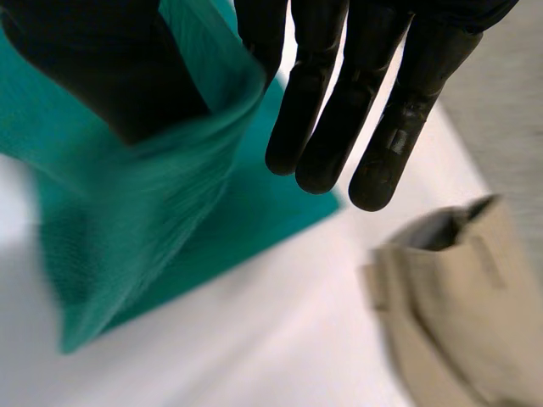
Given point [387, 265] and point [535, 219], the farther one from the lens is point [535, 219].
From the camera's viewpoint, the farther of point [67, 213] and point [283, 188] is point [283, 188].
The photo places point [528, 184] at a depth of 54.9 cm.
